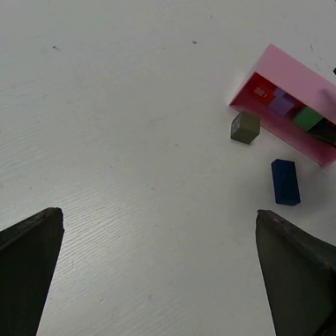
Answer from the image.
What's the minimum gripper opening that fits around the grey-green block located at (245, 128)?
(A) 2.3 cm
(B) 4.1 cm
(B)
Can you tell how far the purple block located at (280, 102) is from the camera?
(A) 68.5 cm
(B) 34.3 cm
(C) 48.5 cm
(C)
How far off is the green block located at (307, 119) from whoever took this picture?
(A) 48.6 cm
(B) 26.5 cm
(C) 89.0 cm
(A)
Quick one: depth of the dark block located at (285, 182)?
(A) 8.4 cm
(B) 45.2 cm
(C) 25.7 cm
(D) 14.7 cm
(B)
